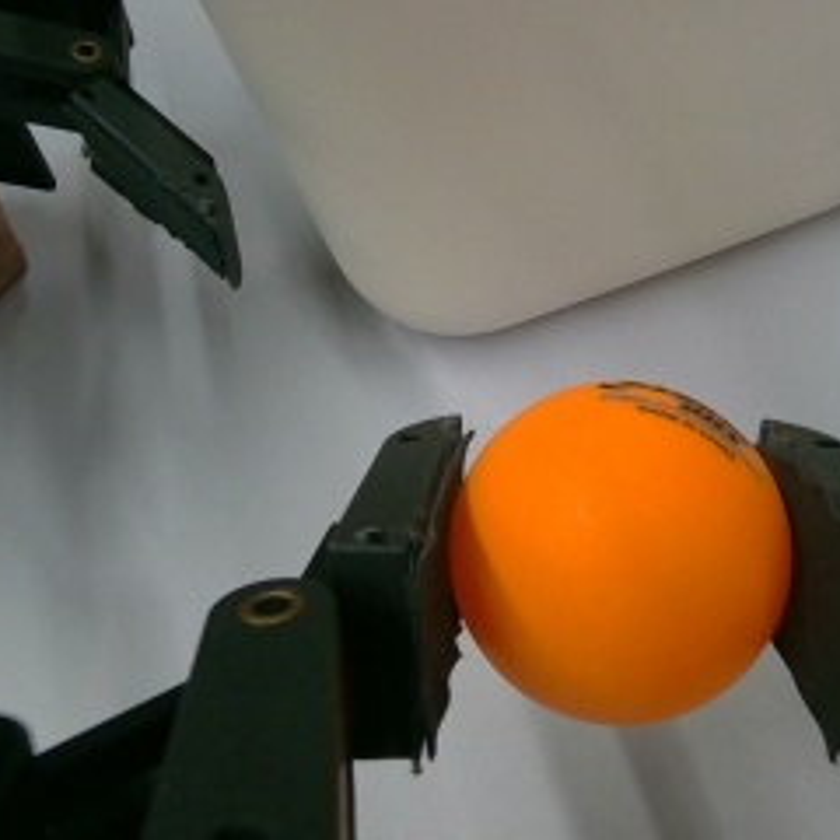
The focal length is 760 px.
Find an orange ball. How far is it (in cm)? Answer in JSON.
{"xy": [621, 544], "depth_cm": 6.4}
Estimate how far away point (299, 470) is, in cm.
18.0
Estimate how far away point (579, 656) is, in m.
0.066
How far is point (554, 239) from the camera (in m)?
0.164
